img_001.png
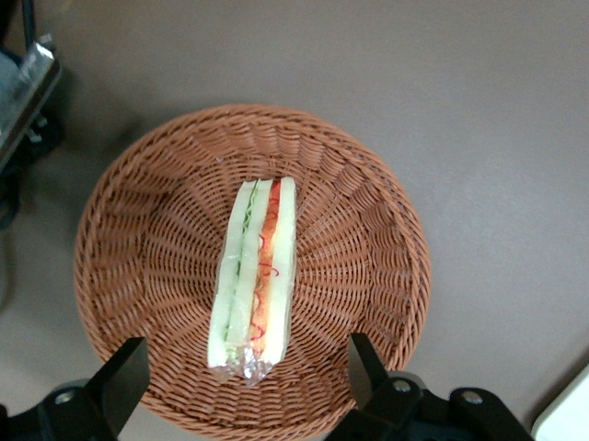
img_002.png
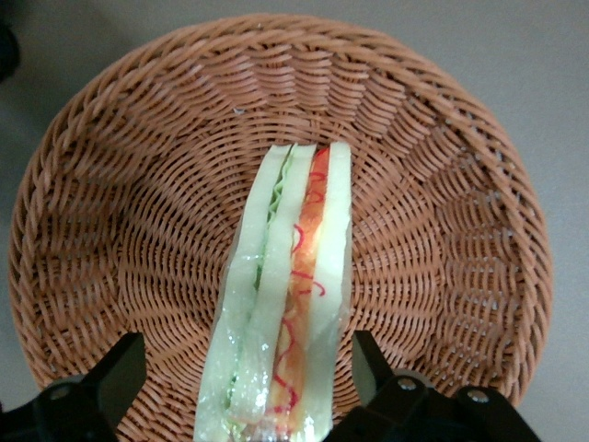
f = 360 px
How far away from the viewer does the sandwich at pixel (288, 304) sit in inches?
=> around 5.7 inches
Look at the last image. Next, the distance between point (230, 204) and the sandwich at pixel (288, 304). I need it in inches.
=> around 4.0 inches
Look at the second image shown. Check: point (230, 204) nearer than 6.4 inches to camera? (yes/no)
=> no
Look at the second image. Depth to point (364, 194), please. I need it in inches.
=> around 8.6 inches
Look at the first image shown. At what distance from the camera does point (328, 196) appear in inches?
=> around 12.4 inches
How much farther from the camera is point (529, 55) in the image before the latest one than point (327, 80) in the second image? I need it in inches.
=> 4.8 inches
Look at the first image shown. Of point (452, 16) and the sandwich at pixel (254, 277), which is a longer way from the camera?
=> point (452, 16)
